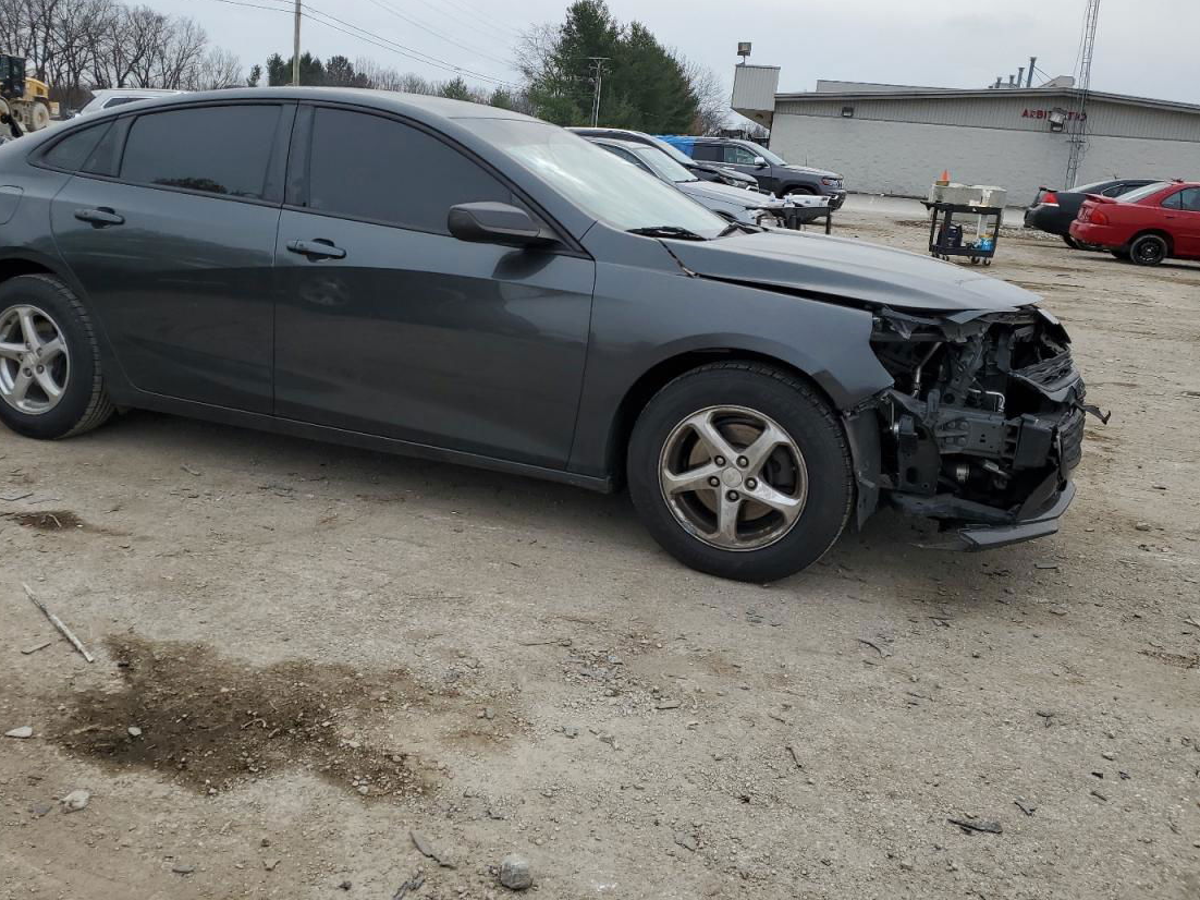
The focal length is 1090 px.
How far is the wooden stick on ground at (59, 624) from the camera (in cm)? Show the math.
Opposite edges: (22, 588), (95, 662)
True span ~ 31.1 cm
Span in pixels = sqrt((95 - 22)**2 + (662 - 588)**2) = 104 px
Depth = focal length * true span / span in pixels = 1090 * 31.1 / 104 = 326.0 cm
